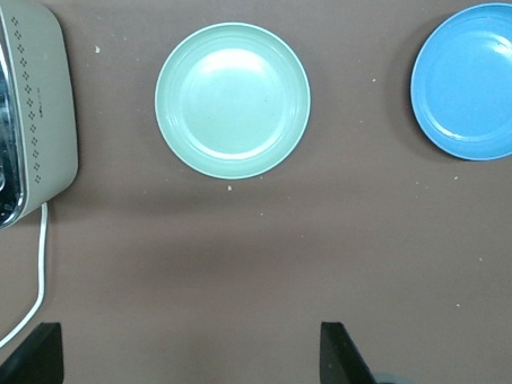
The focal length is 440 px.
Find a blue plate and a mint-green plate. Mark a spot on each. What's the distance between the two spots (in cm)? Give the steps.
Blue plate: pixel (489, 71), depth ≈ 56.6 cm
Mint-green plate: pixel (233, 88), depth ≈ 57.5 cm
Offset across the image ≈ 33.5 cm
Depth offset = 57.5 - 56.6 = 0.9 cm
Straight-line distance = sqrt(offset across the image^2 + depth offset^2) = sqrt(33.5^2 + 0.9^2) = 33.5 cm
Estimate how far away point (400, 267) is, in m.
0.625
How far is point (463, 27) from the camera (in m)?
0.554
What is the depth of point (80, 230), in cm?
61.8
